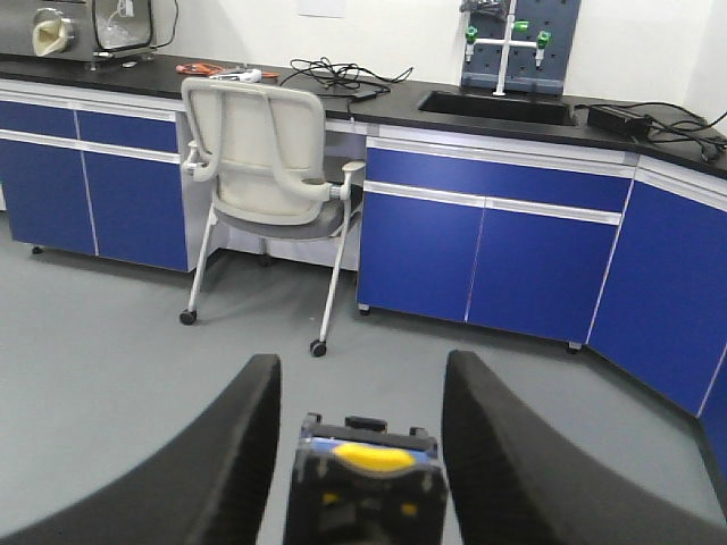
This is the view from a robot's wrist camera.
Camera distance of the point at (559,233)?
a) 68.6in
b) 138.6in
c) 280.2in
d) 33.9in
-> a) 68.6in
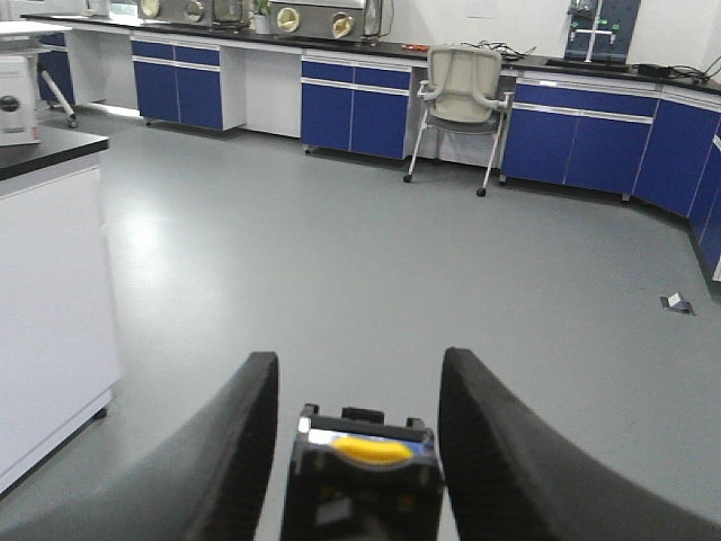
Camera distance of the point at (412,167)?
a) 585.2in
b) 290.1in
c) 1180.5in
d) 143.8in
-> d) 143.8in
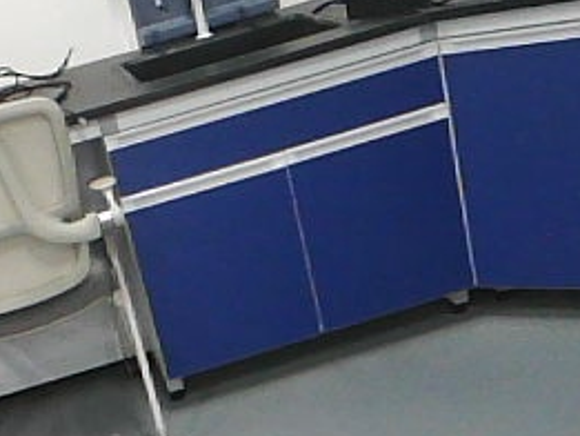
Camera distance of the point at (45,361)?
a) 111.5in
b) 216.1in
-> a) 111.5in
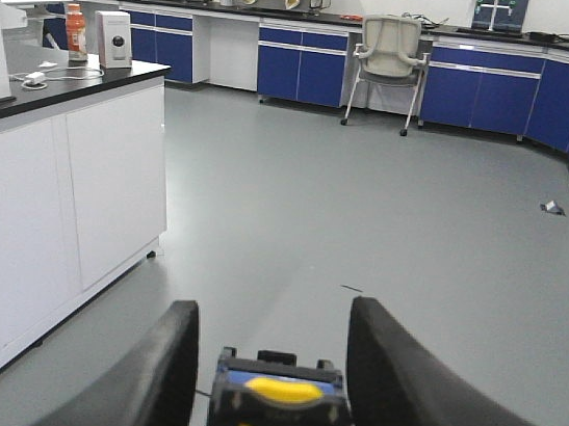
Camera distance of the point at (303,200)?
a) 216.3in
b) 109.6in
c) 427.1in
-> b) 109.6in
